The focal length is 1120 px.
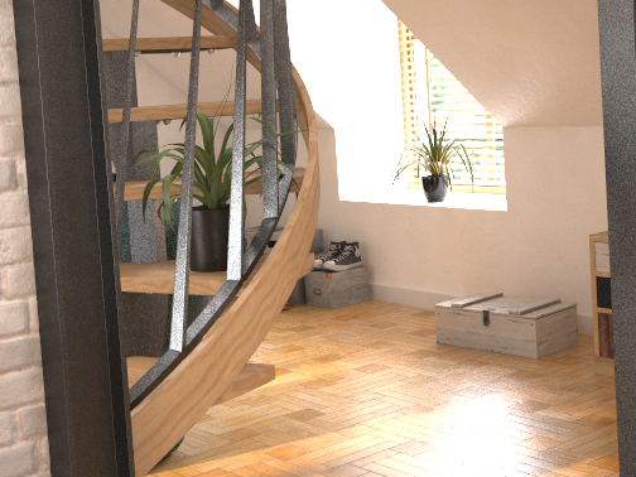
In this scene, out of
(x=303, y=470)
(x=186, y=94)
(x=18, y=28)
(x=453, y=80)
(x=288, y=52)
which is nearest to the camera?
(x=18, y=28)

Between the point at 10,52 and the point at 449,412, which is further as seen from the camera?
the point at 449,412

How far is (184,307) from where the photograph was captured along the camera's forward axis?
2.72m

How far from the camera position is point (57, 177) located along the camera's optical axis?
2258mm

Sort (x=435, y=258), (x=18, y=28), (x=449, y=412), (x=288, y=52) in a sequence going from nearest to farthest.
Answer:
(x=18, y=28) < (x=288, y=52) < (x=449, y=412) < (x=435, y=258)

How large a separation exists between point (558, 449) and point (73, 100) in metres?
2.51

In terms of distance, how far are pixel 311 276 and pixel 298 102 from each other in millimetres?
3464

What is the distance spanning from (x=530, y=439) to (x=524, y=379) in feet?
2.75

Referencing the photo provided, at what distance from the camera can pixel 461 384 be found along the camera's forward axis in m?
5.04

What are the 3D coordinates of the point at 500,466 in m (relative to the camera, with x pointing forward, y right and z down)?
(3.97, 0.64, 0.80)

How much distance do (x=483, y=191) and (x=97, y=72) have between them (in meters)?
5.05

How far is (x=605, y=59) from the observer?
11.2 feet

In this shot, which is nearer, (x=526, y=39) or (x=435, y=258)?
(x=526, y=39)

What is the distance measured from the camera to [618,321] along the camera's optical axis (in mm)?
3515

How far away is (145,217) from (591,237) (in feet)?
7.78

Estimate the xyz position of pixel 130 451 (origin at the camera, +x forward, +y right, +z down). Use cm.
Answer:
(234, -38, 43)

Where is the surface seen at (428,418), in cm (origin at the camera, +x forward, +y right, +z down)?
(459, 45, 73)

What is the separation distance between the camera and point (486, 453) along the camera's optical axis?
412 centimetres

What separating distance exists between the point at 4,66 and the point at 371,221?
4.92 metres

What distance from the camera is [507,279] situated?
20.3 ft

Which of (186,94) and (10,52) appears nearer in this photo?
(10,52)

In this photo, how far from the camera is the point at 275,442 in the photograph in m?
4.43

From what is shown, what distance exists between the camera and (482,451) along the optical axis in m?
4.15
